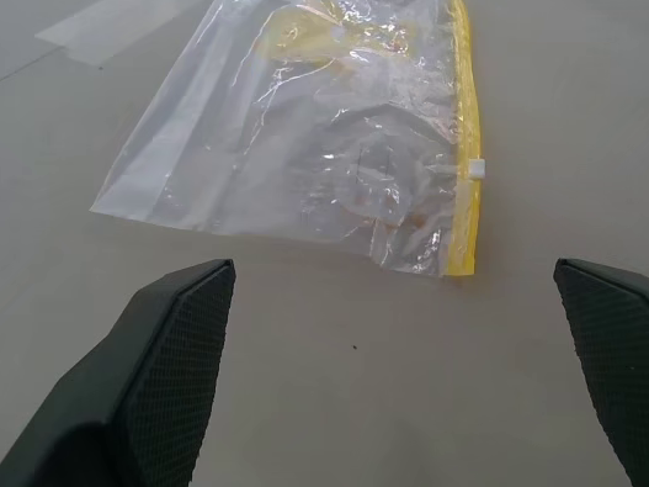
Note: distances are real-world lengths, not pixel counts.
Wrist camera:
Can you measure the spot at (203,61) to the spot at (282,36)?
The distance is about 4.6 cm.

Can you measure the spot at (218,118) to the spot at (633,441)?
The distance is about 20.0 cm.

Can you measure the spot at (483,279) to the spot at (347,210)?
The distance is about 5.7 cm.

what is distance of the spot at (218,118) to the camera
Its depth is about 22.5 cm.

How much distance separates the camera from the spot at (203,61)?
Roughly 25.6 cm from the viewpoint.

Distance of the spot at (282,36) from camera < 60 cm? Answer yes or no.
Yes

